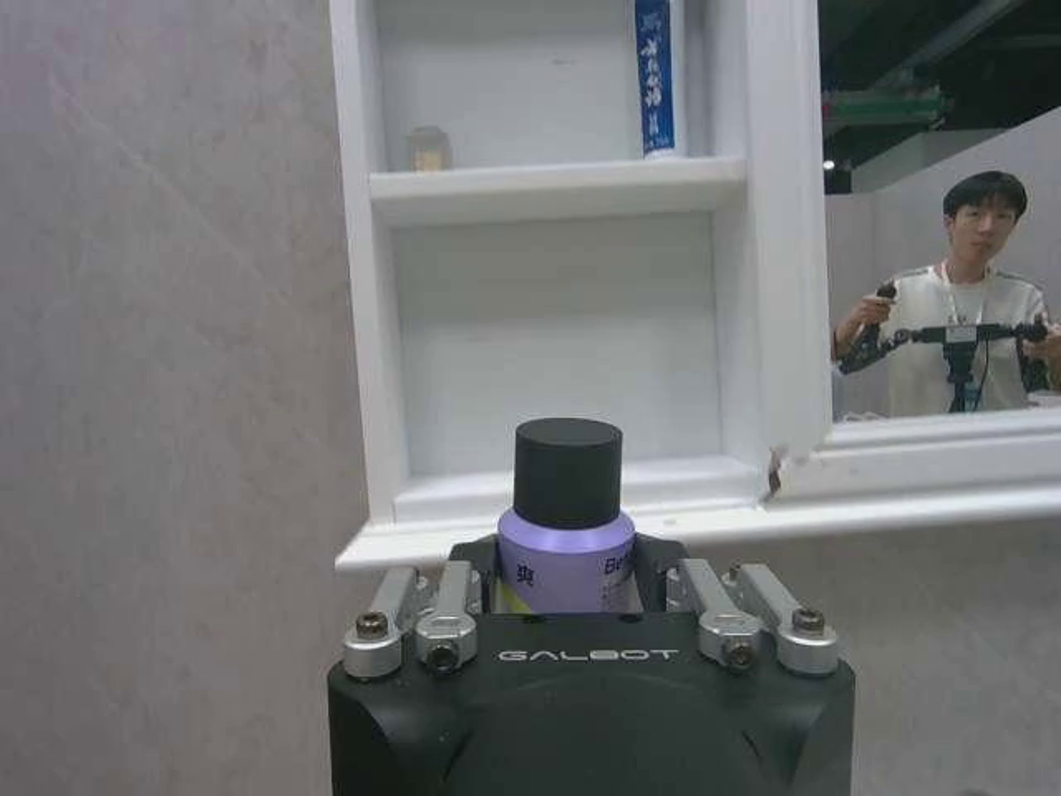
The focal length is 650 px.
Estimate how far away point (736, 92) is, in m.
0.446
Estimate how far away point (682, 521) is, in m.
0.436
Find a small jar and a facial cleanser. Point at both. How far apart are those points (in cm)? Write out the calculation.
Small jar: at (428, 150), depth ≈ 46.8 cm
Facial cleanser: at (655, 75), depth ≈ 48.9 cm
Difference in the image plane ≈ 18.0 cm
Depth difference = 48.9 - 46.8 = 2.1 cm
Straight-line distance = sqrt(difference in the image plane^2 + depth difference^2) = sqrt(18.0^2 + 2.1^2) = 18.1 cm
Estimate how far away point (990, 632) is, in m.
0.575
